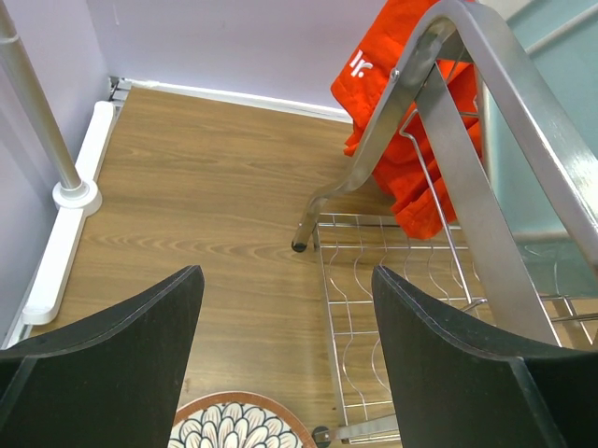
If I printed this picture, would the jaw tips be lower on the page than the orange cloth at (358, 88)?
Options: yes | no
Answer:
yes
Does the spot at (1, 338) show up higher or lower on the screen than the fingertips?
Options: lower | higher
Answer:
lower
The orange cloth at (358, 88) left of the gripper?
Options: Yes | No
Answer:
No
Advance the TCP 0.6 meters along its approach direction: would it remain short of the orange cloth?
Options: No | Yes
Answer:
No
